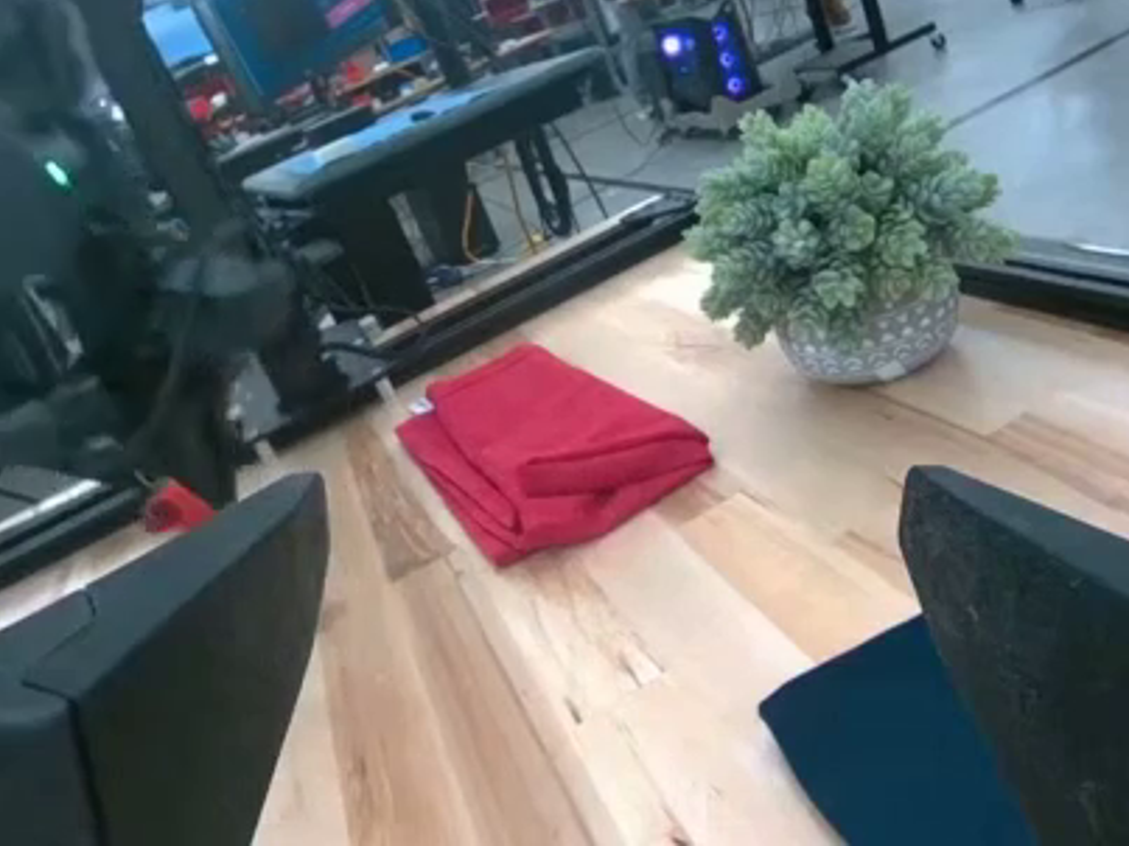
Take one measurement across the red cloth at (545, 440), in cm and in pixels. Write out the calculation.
Real span ≈ 12.3 cm
Edges: (448, 504), (620, 393)
Span in pixels = √((620 − 448)² + (504 − 393)²) = 205 px
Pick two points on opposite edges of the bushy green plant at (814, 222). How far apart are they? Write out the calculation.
Real span ≈ 13.3 cm
Edges: (700, 257), (982, 173)
Span in pixels = √((982 − 700)² + (257 − 173)²) = 294 px
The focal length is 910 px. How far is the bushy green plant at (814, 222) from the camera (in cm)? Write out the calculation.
Distance = focal length × real span / span in pixels = 910 × 13.3 / 294 = 41.2 cm
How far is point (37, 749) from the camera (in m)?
0.055
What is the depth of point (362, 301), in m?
1.197
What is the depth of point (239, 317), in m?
0.450
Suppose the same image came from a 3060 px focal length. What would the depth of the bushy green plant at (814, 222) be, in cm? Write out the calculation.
Distance = focal length × real span / span in pixels = 3060 × 13.3 / 294 = 138.4 cm
